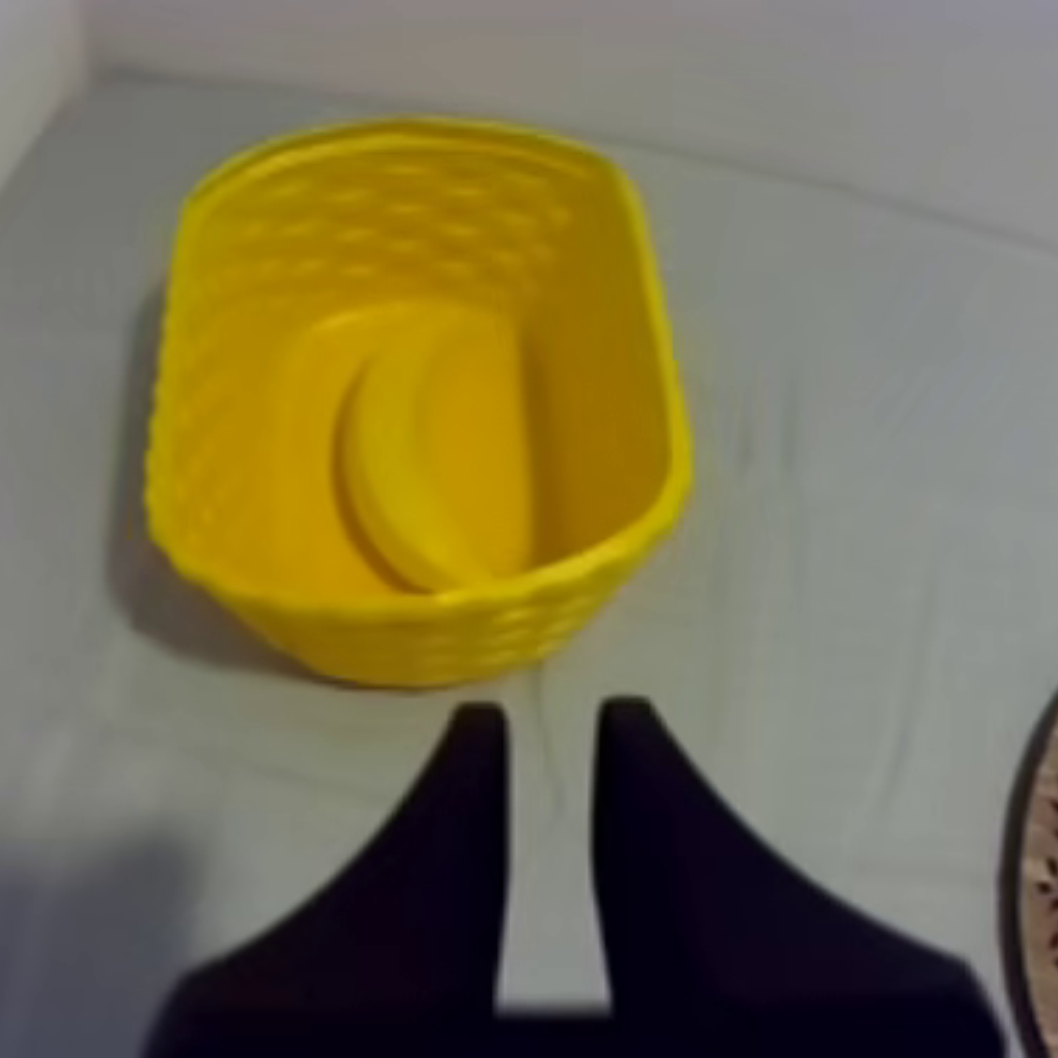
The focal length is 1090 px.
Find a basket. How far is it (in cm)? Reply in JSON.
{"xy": [406, 626], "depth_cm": 36.6}
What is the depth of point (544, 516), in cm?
50.0
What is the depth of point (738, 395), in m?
0.551
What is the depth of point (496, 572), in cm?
48.7
